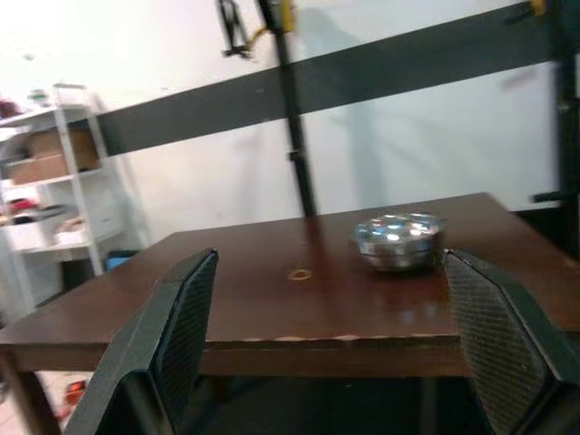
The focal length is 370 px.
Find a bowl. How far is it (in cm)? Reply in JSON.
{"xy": [398, 239], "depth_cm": 56.0}
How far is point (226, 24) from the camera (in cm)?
103.5
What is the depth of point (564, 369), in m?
0.066
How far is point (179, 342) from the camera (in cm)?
7.8
